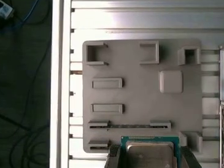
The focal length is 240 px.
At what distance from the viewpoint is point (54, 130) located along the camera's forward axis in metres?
0.475

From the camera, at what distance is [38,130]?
1.370 m

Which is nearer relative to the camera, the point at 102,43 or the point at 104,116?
the point at 102,43

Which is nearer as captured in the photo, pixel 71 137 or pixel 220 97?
pixel 220 97

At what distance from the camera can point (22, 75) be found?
136.7cm

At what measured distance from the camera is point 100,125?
1.428 ft

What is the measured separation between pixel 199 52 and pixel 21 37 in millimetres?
1181

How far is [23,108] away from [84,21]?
1.038 metres

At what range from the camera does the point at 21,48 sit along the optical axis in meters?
1.362

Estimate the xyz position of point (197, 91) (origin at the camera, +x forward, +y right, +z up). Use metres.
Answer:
(0.431, 0.156, -0.014)

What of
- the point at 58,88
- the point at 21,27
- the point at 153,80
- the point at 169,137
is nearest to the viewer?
the point at 169,137

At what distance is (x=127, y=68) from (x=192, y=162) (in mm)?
323

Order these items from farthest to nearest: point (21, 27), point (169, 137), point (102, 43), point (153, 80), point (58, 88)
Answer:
point (21, 27) > point (58, 88) > point (153, 80) > point (102, 43) > point (169, 137)

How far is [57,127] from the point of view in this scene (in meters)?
0.475

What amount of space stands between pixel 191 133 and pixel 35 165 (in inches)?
45.52

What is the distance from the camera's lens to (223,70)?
16.48 inches

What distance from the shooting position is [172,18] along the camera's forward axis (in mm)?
438

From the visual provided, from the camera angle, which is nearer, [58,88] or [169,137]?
[169,137]

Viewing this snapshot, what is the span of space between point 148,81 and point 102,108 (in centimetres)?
9.6

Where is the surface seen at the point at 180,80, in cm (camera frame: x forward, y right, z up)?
(29.9, 8.6, 0.5)

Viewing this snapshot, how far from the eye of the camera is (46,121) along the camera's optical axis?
1362mm

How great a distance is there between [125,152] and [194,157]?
4.3 centimetres

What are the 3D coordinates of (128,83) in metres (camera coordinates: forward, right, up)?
(0.446, 0.031, 0.001)
